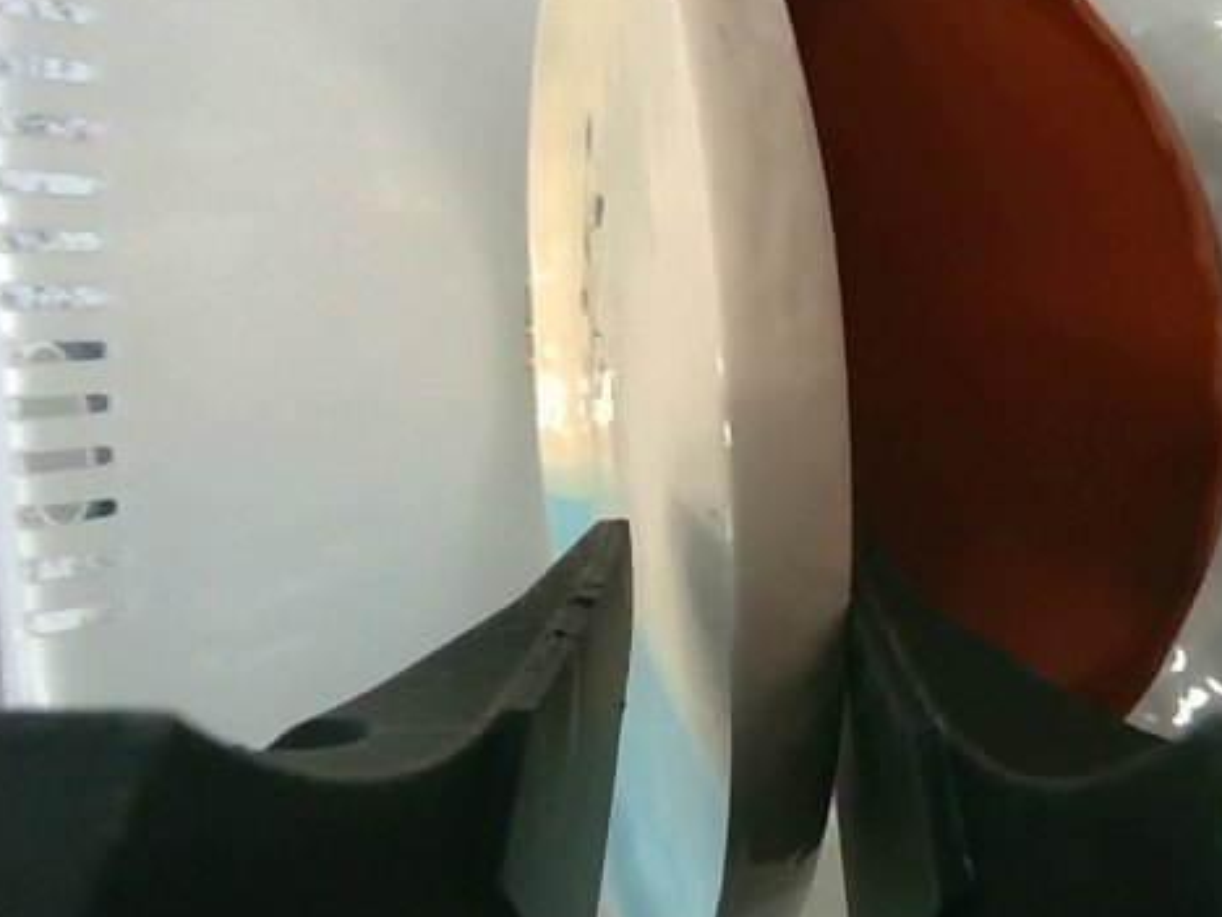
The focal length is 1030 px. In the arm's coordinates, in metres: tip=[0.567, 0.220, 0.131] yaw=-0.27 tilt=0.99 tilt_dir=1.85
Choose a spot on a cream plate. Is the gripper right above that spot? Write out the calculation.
Cream plate: pixel (685, 14)
Where the gripper would land: (1014, 472)
Error right in the picture ≈ 0.016 m (measured in the arm's xy plane; from this camera angle, the point appears left of the landing spot)
Error up in the picture ≈ 0.066 m
Picture right, in the arm's axes = (cos(yaw), sin(yaw)) = (cos(-0.27), sin(-0.27)) = (0.964, -0.267)
Picture up, in the arm's axes = (-sin(yaw), cos(yaw)) = (0.267, 0.964)
Move = error right × picture right + error up × picture up = 0.016 × (0.964, -0.267) + 0.066 × (0.267, 0.964) = (0.033, 0.059) m
New position = tip + move = (0.567, 0.220) + (0.033, 0.059) = (0.600, 0.279) m
Length of the move = √(0.033² + 0.059²) = 0.068 m
Lined up (within 0.02 m)? 0.068 ≥ 0.02, so no
